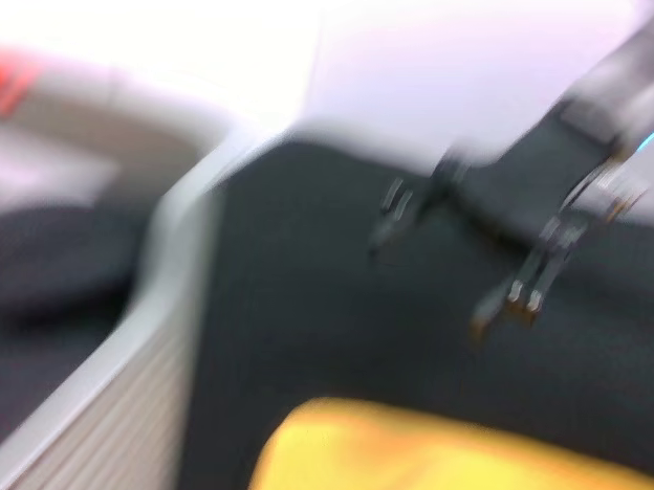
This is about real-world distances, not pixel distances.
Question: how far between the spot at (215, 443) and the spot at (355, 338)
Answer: In the real scene, the spot at (215, 443) and the spot at (355, 338) are separated by 6.2 inches, point to point.

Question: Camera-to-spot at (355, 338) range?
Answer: Seen from the camera, the spot at (355, 338) lies at a depth of 20.6 inches.

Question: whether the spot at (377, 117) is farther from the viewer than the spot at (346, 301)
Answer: Yes.

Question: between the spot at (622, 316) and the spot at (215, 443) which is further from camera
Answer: Looking at the spot at (622, 316) and the spot at (215, 443), the one further back is the spot at (622, 316).

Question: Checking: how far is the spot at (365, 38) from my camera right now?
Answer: Measured from the camera, the spot at (365, 38) is 32.1 inches away.

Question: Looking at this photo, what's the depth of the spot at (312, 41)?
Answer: From the look of it, the spot at (312, 41) is 32.7 inches from the camera.

